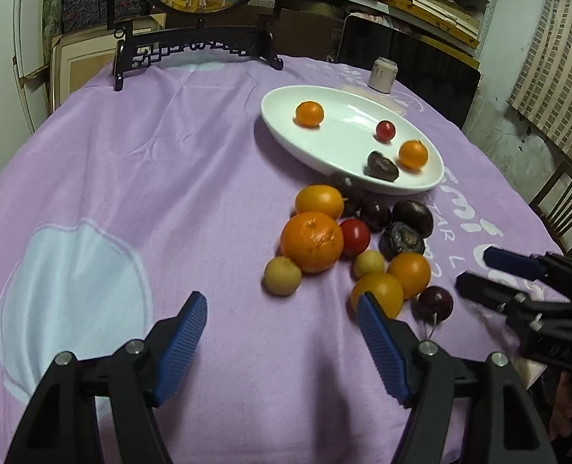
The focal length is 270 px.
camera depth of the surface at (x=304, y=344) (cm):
15.6
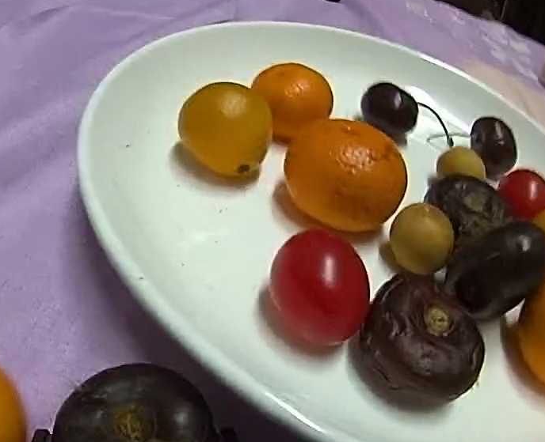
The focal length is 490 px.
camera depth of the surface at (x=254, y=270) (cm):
16.0
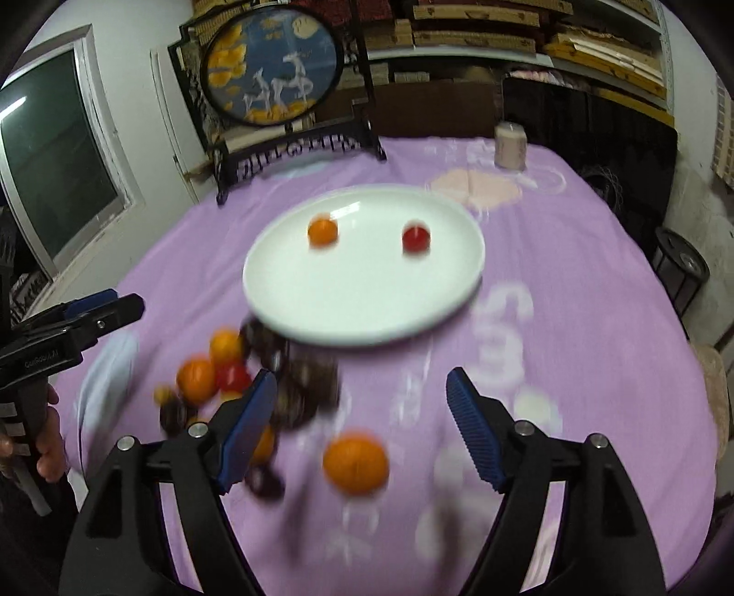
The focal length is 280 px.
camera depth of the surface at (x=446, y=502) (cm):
13.9
